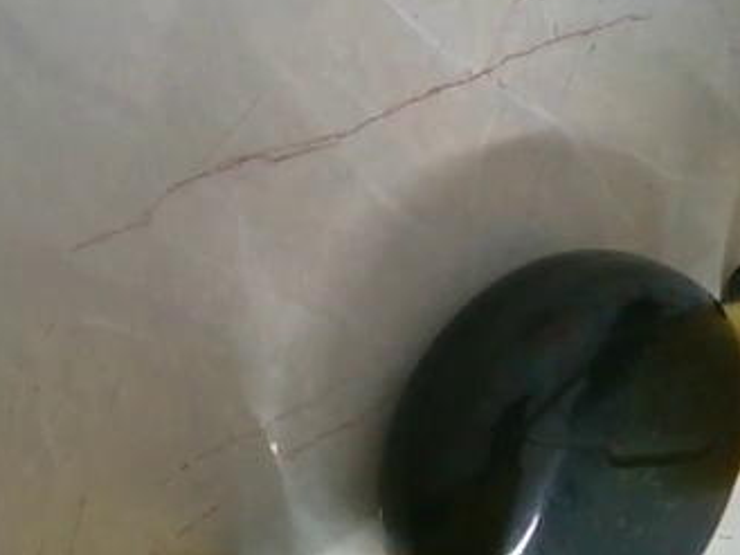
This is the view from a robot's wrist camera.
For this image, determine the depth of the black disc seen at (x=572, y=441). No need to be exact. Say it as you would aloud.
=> nine centimetres
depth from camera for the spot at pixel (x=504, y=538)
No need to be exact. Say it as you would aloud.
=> nine centimetres
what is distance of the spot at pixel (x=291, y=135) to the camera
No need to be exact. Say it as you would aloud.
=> eight centimetres
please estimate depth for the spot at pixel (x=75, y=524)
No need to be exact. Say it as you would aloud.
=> eight centimetres
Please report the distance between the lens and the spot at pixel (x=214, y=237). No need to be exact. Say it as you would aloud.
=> eight centimetres
